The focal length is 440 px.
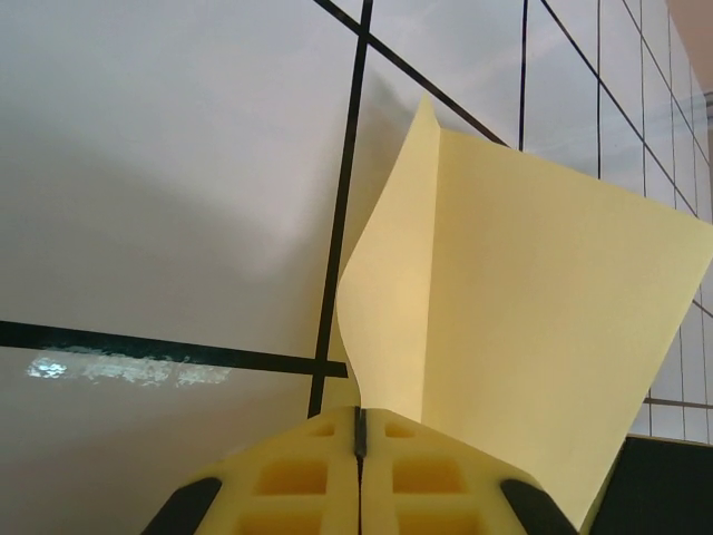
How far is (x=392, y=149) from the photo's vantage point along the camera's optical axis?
0.456 feet

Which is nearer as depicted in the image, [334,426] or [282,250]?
[334,426]

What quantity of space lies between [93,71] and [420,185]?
87 mm

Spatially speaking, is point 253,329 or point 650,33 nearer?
point 253,329

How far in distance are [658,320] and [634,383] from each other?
0.019 m

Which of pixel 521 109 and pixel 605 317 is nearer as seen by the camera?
pixel 605 317

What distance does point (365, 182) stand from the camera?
0.426ft

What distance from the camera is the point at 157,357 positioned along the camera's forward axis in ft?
0.284

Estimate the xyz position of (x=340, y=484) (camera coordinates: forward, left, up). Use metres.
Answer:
(0.063, 0.002, -0.031)

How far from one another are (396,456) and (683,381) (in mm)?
425

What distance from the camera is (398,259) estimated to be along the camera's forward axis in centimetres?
12.7

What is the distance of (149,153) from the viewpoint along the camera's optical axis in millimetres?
88

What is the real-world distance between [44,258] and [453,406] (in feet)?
0.358

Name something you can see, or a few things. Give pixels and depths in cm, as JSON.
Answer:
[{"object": "folded paper", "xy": [525, 323], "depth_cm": 12.6}]

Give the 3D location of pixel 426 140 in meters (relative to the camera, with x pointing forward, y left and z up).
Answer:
(0.136, -0.022, 0.040)

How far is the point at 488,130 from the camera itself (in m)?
0.181

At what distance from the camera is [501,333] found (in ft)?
0.419

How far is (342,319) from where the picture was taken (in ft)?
0.381
